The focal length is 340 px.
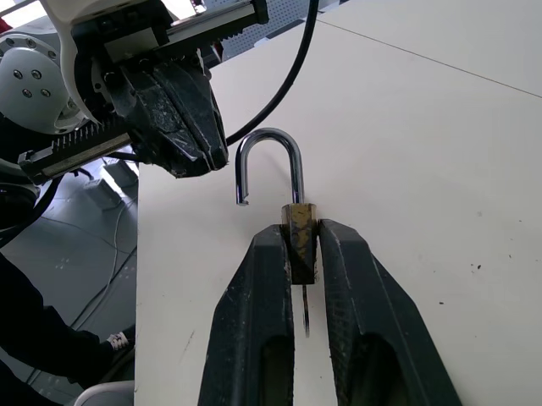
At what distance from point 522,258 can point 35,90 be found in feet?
0.964

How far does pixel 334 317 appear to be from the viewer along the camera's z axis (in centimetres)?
7.2

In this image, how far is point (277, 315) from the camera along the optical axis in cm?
6.2

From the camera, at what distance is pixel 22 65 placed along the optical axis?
176mm

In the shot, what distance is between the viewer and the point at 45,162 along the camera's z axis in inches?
5.38

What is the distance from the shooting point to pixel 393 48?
0.451 metres

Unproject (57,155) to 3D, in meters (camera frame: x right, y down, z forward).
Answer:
(-0.086, -0.020, 0.136)

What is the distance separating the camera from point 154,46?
12.9 centimetres

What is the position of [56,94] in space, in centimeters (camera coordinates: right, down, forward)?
(-12.0, -6.2, 18.7)

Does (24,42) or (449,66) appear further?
(449,66)

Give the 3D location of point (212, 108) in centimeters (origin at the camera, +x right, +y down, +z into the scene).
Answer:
(-2.1, -3.6, 12.6)

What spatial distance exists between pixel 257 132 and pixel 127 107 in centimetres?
5.8

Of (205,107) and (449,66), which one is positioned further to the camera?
(449,66)

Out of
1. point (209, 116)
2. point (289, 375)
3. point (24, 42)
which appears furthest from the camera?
point (24, 42)

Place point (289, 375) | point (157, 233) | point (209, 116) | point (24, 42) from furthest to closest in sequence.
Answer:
1. point (157, 233)
2. point (24, 42)
3. point (209, 116)
4. point (289, 375)

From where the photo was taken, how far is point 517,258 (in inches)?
7.62

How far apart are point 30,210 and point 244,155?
21.8cm

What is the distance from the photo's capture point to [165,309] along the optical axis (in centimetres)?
25.6

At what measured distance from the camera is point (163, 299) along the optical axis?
0.264m

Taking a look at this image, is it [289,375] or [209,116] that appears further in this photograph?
[209,116]

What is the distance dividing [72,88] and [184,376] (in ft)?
0.587

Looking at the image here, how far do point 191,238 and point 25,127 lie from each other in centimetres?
15.4
